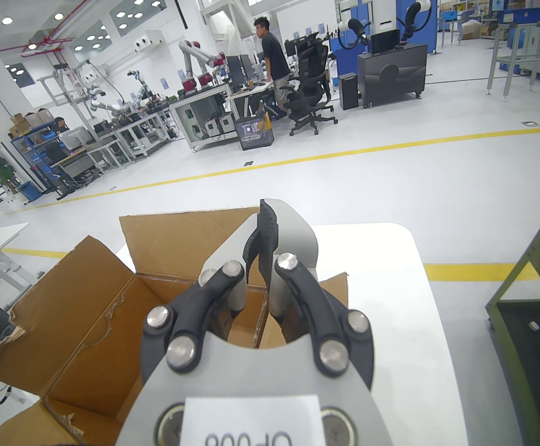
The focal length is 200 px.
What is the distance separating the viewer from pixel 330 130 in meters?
2.702

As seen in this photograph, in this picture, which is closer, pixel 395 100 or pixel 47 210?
pixel 395 100

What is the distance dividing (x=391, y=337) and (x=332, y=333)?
0.369 m

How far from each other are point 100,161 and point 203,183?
378.0cm

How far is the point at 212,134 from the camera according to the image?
3478 mm

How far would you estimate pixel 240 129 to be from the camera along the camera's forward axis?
294.0 cm

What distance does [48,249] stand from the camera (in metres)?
2.469

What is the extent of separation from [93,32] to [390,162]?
8073 millimetres

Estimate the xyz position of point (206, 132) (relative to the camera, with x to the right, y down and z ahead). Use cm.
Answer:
(-97.3, -144.2, 352.1)

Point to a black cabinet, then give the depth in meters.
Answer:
(391, 79), 2.643 meters

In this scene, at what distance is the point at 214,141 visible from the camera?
3.473 metres

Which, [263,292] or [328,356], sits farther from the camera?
[263,292]

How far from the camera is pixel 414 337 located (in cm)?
31.4

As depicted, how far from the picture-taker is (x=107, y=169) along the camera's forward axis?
15.485 feet

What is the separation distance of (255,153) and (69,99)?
441.7cm

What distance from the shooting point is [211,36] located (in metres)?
4.885

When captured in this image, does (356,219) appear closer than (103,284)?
No

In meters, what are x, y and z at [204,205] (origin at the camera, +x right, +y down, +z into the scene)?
(-0.606, -0.100, 2.127)
